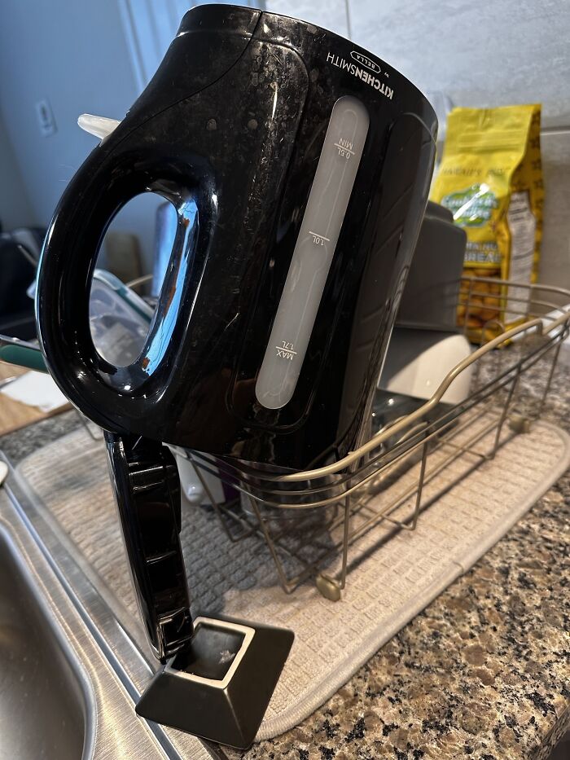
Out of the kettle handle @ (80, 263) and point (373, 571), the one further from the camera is point (373, 571).
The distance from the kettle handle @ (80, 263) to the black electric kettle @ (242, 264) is 7cm.
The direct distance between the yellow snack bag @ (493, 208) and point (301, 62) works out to 37cm.
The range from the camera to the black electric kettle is 26cm.
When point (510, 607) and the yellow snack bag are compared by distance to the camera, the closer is point (510, 607).
